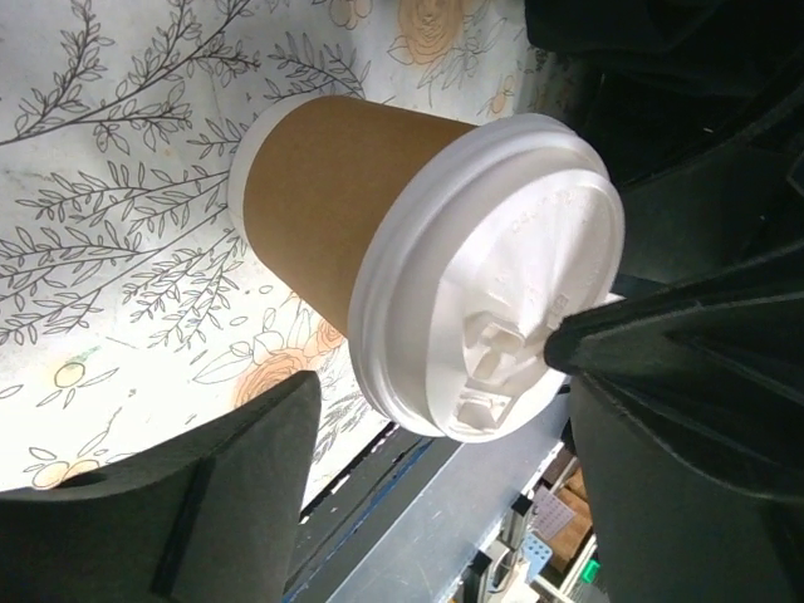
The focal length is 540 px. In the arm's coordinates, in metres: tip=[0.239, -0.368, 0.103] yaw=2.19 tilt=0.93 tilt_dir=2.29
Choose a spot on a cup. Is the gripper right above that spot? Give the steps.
Cup: pixel (431, 222)
Where the gripper would land: (237, 248)
Gap right in the image ~ -0.001 m
Gap up in the image ~ 0.051 m
Image right, in the arm's axes = (cos(yaw), sin(yaw)) = (cos(2.19), sin(2.19)) = (-0.580, 0.814)
Image up, in the arm's axes = (-sin(yaw), cos(yaw)) = (-0.814, -0.580)
Move = gap right * image right + gap up * image up = -0.001 * (-0.580, 0.814) + 0.051 * (-0.814, -0.580) = (-0.041, -0.030) m
Target = tip + move = (0.239, -0.368) + (-0.041, -0.030) = (0.198, -0.398) m
Distance to move = sqrt((-0.041)**2 + (-0.030)**2) = 0.051 m
Lined up (within 0.02 m)? 0.051 >= 0.02, so no
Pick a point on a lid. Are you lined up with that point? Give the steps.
Lid: pixel (494, 251)
Where the gripper would land: (237, 248)
Gap right in the image ~ 0.007 m
Gap up in the image ~ 0.043 m
Image right, in the arm's axes = (cos(yaw), sin(yaw)) = (cos(2.19), sin(2.19)) = (-0.580, 0.814)
Image up, in the arm's axes = (-sin(yaw), cos(yaw)) = (-0.814, -0.580)
Move = gap right * image right + gap up * image up = 0.007 * (-0.580, 0.814) + 0.043 * (-0.814, -0.580) = (-0.039, -0.019) m
Target = tip + move = (0.239, -0.368) + (-0.039, -0.019) = (0.200, -0.387) m
Distance to move = sqrt((-0.039)**2 + (-0.019)**2) = 0.043 m
Lined up (within 0.02 m)? 0.043 >= 0.02, so no
